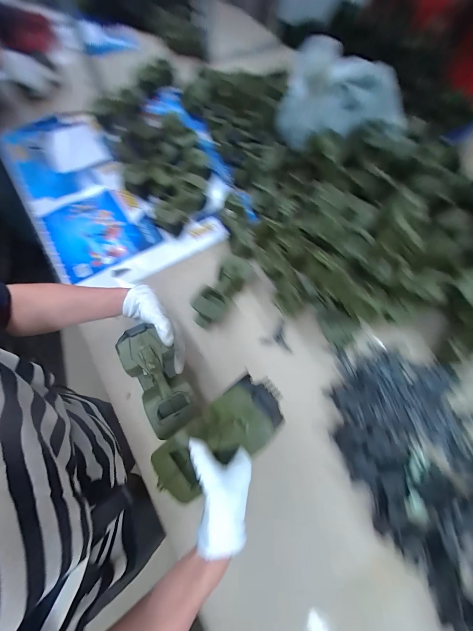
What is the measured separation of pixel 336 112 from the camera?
0.666 m

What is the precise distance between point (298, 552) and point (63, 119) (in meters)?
1.353

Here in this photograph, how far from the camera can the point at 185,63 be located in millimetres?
919

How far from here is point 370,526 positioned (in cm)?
45.6

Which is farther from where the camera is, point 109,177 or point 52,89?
point 52,89

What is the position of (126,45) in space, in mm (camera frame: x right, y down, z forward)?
(-455, -1122, 1030)

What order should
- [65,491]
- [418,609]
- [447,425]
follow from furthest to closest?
[447,425]
[418,609]
[65,491]

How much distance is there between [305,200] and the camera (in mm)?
616

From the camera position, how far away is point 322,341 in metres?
0.565

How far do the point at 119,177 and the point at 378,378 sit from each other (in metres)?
0.829

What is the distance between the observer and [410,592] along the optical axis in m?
0.411

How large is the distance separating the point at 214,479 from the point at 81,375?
0.506 m

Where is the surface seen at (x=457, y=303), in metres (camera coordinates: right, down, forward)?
(0.453, -0.025, 0.507)

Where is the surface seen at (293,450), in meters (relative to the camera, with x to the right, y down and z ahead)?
(0.128, 0.304, 0.557)

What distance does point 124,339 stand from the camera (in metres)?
0.385

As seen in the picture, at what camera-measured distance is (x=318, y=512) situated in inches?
19.53

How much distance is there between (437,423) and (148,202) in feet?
2.919

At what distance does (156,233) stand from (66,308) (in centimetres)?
35.6

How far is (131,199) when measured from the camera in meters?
0.708

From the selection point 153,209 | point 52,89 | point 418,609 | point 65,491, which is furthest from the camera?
point 52,89

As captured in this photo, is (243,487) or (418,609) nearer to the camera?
(243,487)

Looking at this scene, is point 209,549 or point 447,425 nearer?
point 209,549

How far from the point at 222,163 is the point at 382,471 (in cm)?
86.7
